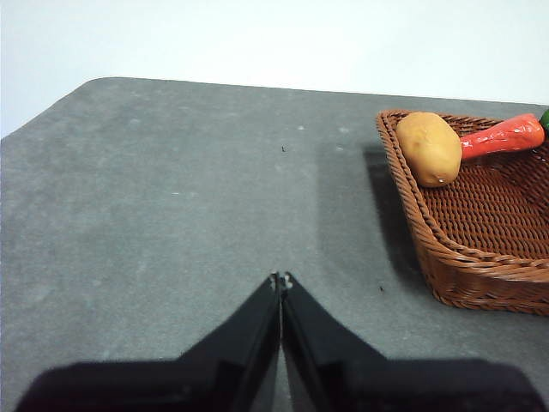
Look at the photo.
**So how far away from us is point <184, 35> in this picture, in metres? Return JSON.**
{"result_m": 0.656}

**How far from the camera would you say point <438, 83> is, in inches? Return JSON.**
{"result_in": 27.5}

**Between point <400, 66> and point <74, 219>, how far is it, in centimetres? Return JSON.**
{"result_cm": 57.6}

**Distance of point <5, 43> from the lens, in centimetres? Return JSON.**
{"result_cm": 66.7}

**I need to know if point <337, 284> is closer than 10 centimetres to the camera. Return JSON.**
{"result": false}

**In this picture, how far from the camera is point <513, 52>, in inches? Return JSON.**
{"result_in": 26.4}

